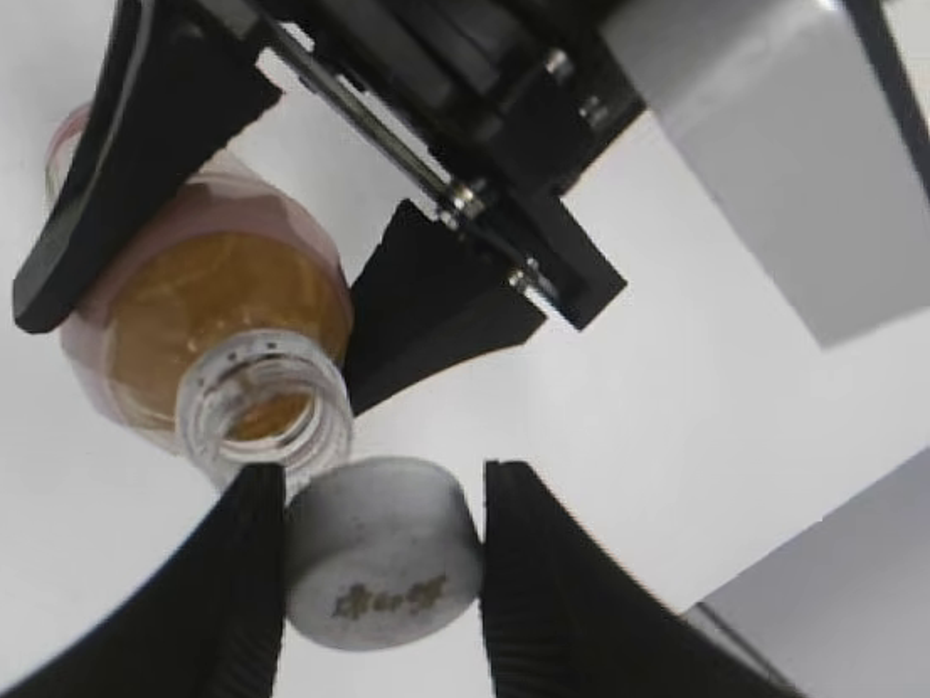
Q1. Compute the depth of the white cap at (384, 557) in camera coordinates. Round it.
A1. 11 centimeters.

